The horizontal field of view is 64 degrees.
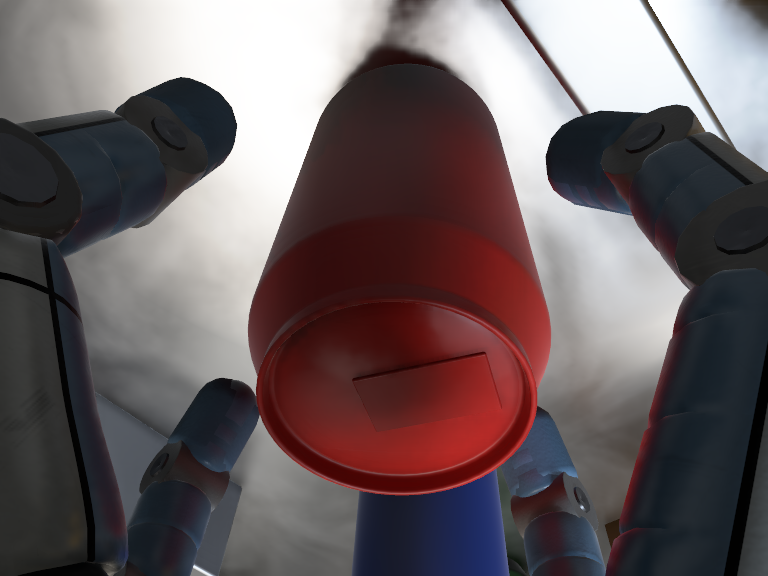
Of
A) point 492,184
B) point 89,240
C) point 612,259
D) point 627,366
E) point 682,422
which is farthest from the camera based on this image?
point 627,366

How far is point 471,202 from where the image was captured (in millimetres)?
116

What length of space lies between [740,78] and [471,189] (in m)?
0.124

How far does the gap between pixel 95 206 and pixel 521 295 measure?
6.9cm

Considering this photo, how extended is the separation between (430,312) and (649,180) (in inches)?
1.50

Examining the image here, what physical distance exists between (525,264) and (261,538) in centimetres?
29.1

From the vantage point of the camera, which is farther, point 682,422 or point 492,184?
point 492,184

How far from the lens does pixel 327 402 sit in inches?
4.46

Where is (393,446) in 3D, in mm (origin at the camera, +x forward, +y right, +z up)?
(119, 2, -31)

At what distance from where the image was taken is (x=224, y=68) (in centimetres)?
19.5

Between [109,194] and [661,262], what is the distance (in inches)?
8.16

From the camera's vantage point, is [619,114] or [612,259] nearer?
[619,114]

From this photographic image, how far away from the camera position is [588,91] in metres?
0.144

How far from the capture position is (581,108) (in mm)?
147

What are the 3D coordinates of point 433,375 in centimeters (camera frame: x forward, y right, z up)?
(10.7, 0.9, -1.5)

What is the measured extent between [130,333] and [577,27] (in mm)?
210

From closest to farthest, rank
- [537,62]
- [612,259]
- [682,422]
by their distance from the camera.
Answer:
1. [682,422]
2. [537,62]
3. [612,259]

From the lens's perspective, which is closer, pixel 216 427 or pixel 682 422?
pixel 682 422

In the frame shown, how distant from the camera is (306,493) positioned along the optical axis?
1.051ft

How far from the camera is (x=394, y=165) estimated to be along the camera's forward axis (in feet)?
0.400

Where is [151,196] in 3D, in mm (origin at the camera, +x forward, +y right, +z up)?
(80, -30, 12)

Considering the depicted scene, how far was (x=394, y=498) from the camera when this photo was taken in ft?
0.767

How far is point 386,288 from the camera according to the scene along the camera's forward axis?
97 millimetres
